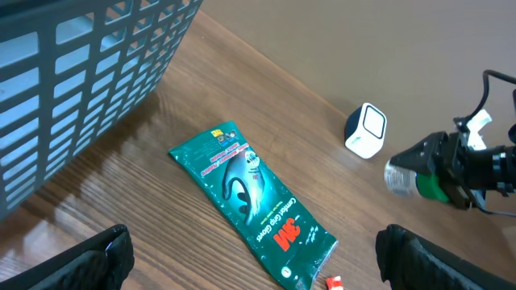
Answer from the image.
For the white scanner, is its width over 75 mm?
yep
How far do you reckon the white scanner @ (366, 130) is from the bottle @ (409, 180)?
approx. 288 mm
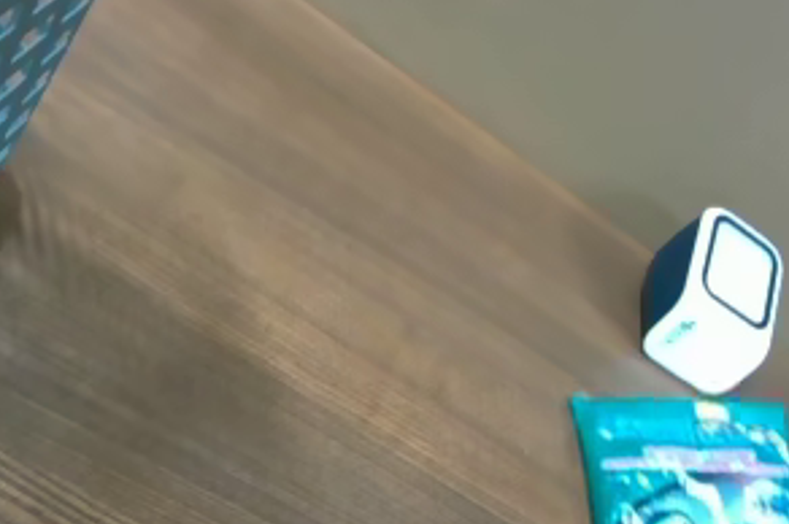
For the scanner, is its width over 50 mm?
yep
